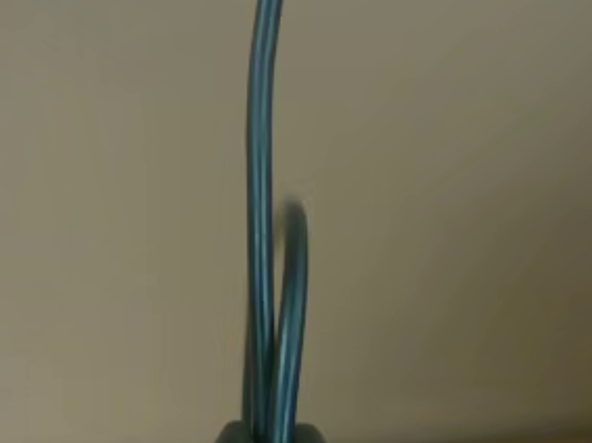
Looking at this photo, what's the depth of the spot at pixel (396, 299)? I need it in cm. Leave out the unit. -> 44.4
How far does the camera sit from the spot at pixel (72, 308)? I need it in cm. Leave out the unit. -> 40.3
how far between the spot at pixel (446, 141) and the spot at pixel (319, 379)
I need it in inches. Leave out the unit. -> 8.4
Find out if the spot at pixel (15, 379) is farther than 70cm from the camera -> No
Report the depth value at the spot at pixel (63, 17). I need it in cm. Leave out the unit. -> 28.3
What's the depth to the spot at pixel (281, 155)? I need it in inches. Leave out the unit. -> 13.8
